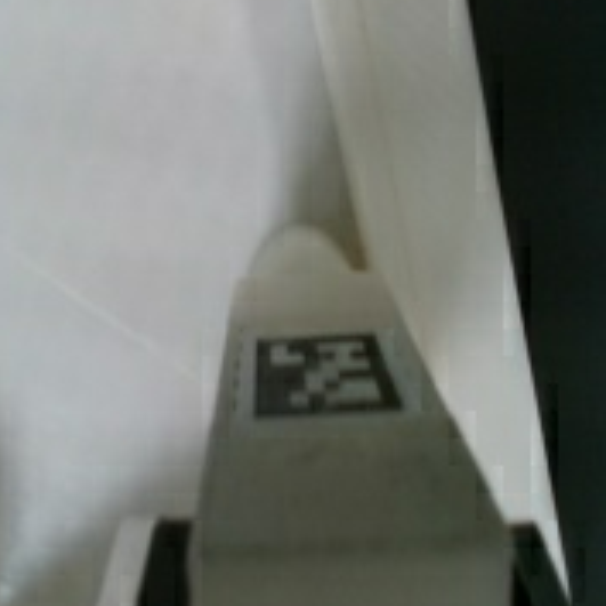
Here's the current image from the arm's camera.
**At what distance from the camera does the point at x=265, y=190 appear, in cm? No need to be exact. Number only.**
14

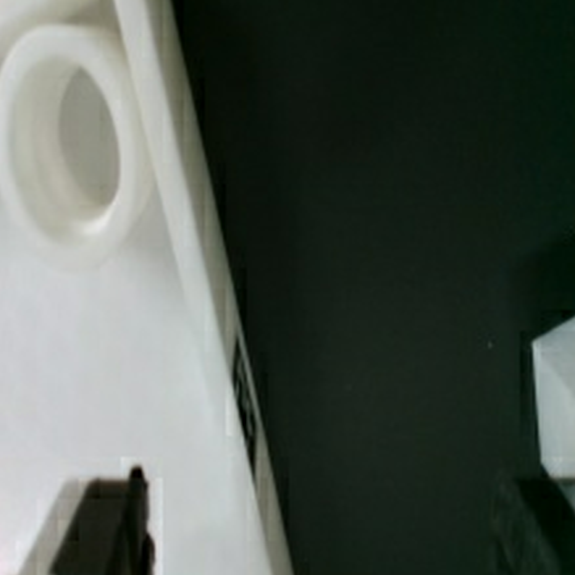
**At what distance from the camera does the point at x=568, y=153 appear, in cm? No need to be exact. Number only.**
14

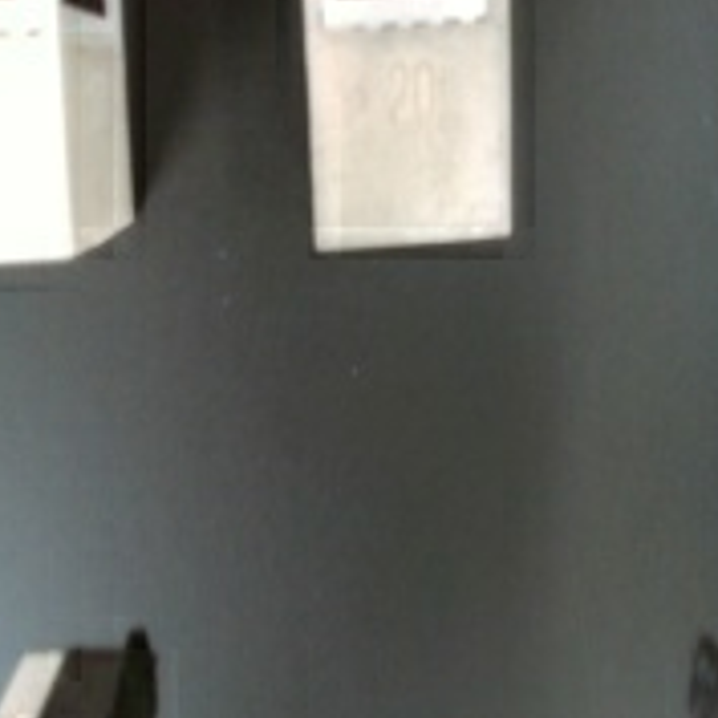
**At what distance from the camera does the point at x=257, y=448 appear, in cm? No need to be exact. Number only.**
13

